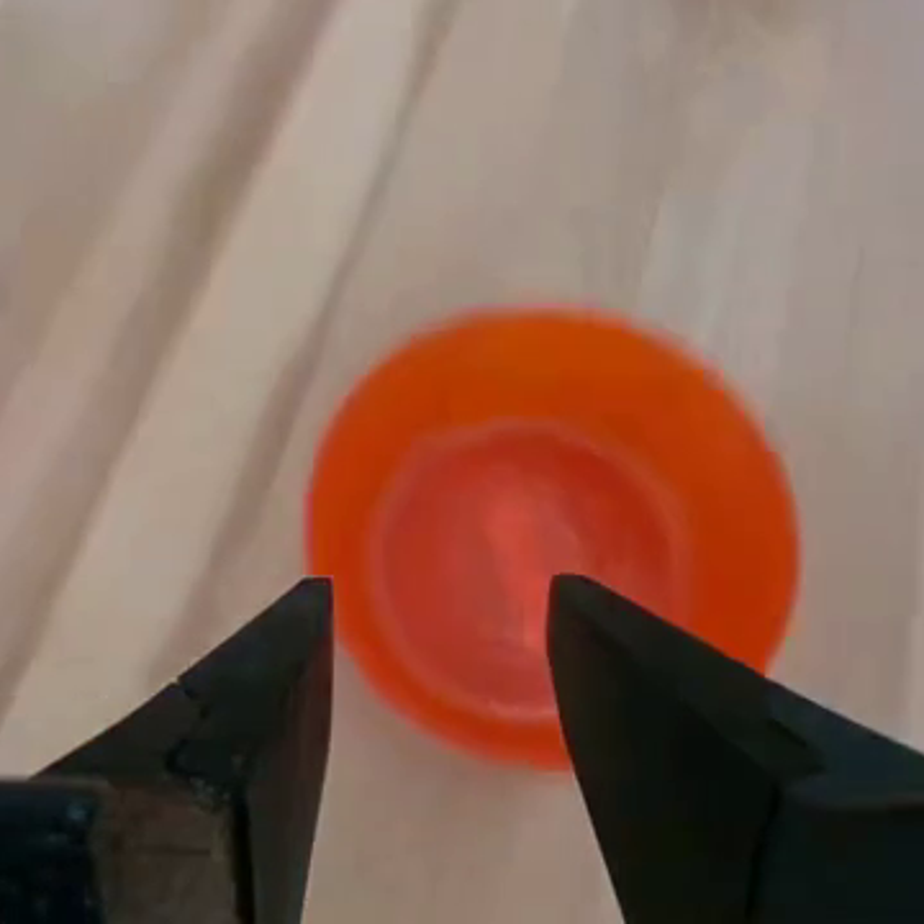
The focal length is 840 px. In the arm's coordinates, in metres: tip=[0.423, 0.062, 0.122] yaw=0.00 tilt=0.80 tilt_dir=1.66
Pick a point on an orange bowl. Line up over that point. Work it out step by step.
Orange bowl: pixel (553, 535)
Going straight down, the gripper lands at: (436, 737)
Offset right in the picture ≈ 0.036 m
Offset up in the picture ≈ 0.057 m
Picture right, in the arm's axes = (cos(yaw), sin(yaw)) = (cos(0.00), sin(0.00)) = (1.000, 0.000)
Picture up, in the arm's axes = (-sin(yaw), cos(yaw)) = (0.000, 1.000)
Move = offset right · picture right + offset up · picture up = 0.036 · (1.000, 0.000) + 0.057 · (0.000, 1.000) = (0.036, 0.057) m
New position = tip + move = (0.423, 0.062) + (0.036, 0.057) = (0.459, 0.119) m
Distance to move = √(0.036² + 0.057²) = 0.067 m
Lined up before moving (within 0.02 m)? 0.067 ≥ 0.02, so no
